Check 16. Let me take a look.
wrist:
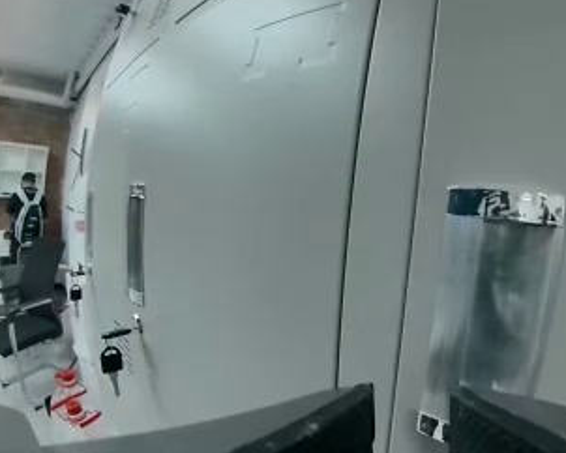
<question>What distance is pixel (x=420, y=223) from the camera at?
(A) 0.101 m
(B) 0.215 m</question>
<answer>A</answer>
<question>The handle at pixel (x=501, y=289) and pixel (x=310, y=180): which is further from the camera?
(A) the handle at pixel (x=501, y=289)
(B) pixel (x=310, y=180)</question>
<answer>B</answer>
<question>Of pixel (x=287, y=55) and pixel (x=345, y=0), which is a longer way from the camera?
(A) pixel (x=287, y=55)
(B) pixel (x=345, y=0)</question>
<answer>A</answer>
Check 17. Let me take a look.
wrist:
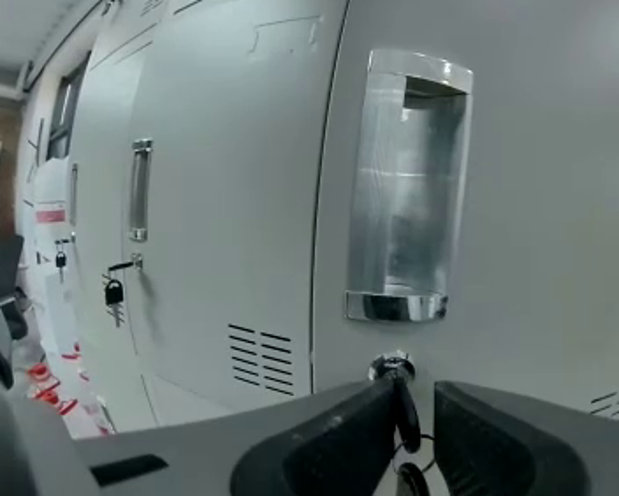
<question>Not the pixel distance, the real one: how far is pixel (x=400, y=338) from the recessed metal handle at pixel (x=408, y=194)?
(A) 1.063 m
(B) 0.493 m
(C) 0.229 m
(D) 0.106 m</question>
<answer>D</answer>
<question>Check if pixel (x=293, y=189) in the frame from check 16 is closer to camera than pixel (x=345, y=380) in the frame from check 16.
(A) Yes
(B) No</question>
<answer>B</answer>
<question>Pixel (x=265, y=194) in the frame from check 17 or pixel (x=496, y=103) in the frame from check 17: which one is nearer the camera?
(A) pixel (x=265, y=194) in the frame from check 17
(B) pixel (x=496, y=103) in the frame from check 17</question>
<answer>B</answer>
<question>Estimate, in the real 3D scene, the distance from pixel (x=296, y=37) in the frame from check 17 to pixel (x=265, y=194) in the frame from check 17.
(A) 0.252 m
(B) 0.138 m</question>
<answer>B</answer>
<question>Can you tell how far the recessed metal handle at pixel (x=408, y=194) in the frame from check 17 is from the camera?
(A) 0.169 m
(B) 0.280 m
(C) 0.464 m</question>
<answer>A</answer>
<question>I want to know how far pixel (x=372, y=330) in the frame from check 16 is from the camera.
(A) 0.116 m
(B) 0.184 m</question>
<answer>A</answer>
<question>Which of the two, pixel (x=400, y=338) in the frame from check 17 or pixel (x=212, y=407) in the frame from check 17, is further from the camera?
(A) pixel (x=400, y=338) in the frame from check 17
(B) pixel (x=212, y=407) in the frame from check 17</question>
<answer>B</answer>
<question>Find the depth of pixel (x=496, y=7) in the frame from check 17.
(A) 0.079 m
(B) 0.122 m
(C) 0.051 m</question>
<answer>B</answer>
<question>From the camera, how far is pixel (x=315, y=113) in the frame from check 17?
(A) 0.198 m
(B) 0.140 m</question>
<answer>A</answer>
